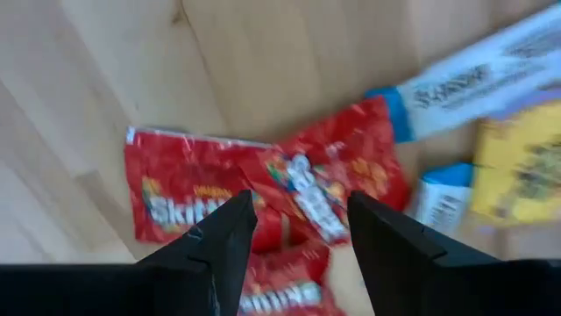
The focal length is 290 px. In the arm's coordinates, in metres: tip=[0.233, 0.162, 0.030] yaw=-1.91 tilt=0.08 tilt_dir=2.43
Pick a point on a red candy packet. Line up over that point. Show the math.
Red candy packet: at (336, 159)
Going straight down, the gripper lands at: (303, 170)
Gap right in the picture ≈ 0.015 m
Gap up in the picture ≈ 0.005 m
Picture right, in the arm's axes = (cos(yaw), sin(yaw)) = (cos(-1.91), sin(-1.91)) = (-0.333, -0.943)
Picture up, in the arm's axes = (-sin(yaw), cos(yaw)) = (0.943, -0.333)
Move = gap right × picture right + gap up × picture up = 0.015 × (-0.333, -0.943) + 0.005 × (0.943, -0.333) = (0.000, -0.016) m
Target = tip + move = (0.233, 0.162) + (0.000, -0.016) = (0.233, 0.146) m
Distance to move = √(0.000² + (-0.016)²) = 0.016 m
Lined up before the move (within 0.02 m)? 0.016 < 0.02, so yes
